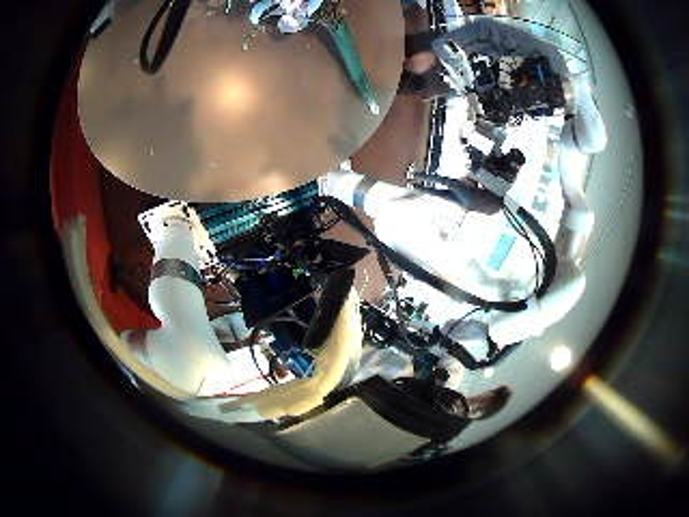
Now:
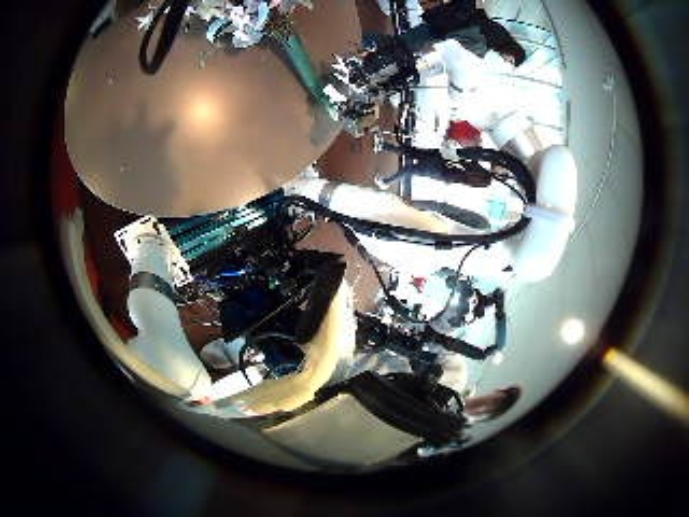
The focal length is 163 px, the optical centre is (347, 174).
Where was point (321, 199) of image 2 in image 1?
[355, 195]
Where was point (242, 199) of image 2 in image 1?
[274, 189]
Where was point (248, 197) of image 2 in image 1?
[280, 188]
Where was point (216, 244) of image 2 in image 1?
[246, 229]
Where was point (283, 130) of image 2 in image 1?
[324, 122]
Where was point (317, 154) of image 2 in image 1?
[354, 148]
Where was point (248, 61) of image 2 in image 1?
[293, 47]
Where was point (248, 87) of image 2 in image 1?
[292, 75]
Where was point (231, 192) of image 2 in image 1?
[267, 182]
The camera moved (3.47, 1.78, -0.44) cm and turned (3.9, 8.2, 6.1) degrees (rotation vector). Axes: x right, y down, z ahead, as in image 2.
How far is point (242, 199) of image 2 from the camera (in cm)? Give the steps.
Match in image 1: (274, 189)
Lens distortion: too large to triangulate
Estimated depth ≈ 29.5 cm
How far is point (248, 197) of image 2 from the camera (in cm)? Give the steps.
Match in image 1: (280, 188)
Lens distortion: too large to triangulate
Estimated depth ≈ 30.6 cm
